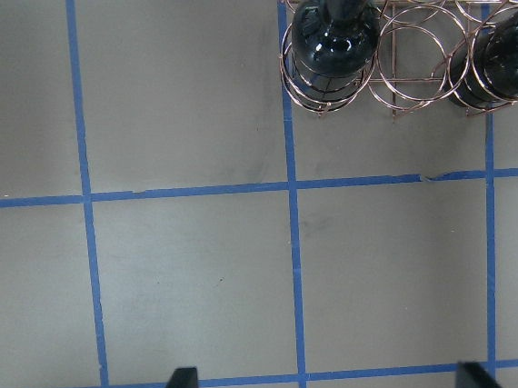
In this image, is the basket at 408,64 less than 60 centimetres from the tips of the fingers? (yes/no) -> Yes
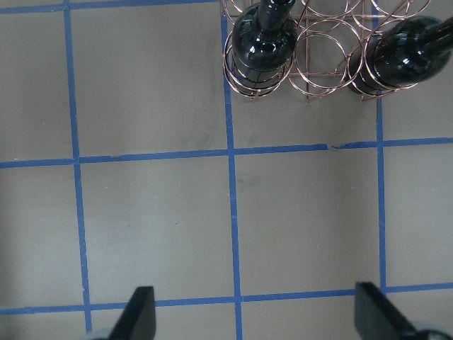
In this image, is the basket at 325,57 less than 90 centimetres from the tips of the fingers? (yes/no) -> Yes
